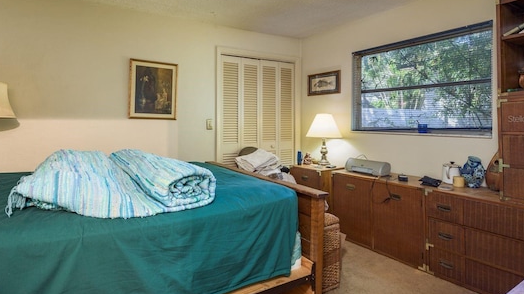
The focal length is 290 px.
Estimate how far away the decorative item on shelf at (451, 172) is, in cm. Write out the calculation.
Opposite edges: (452, 161), (452, 184)
Physical size ≈ 19.9 cm
Apparent size = 184 − 161 = 23 px
Depth = focal length × physical size / apparent size = 290 × 19.9 / 23 = 250.9 cm
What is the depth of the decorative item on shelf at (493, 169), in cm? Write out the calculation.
Opposite edges: (495, 152), (498, 191)
Physical size ≈ 30.2 cm
Apparent size = √((498 − 495)² + (191 − 152)²) = 39 px
Depth = focal length × physical size / apparent size = 290 × 30.2 / 39 = 224.6 cm
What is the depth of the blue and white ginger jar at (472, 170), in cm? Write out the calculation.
Opposite edges: (472, 155), (472, 188)
Physical size ≈ 26.1 cm
Apparent size = 188 − 155 = 33 px
Depth = focal length × physical size / apparent size = 290 × 26.1 / 33 = 229.4 cm
